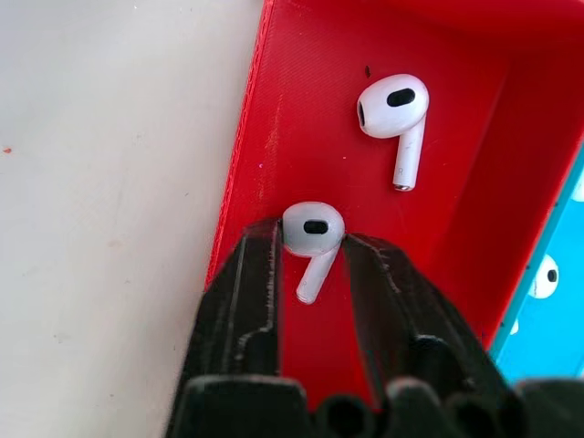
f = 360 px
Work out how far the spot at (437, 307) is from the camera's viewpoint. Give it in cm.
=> Approx. 6.7 cm
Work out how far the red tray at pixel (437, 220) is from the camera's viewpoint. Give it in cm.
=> Approx. 11.6 cm
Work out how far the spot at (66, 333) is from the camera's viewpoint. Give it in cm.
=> Approx. 10.5 cm
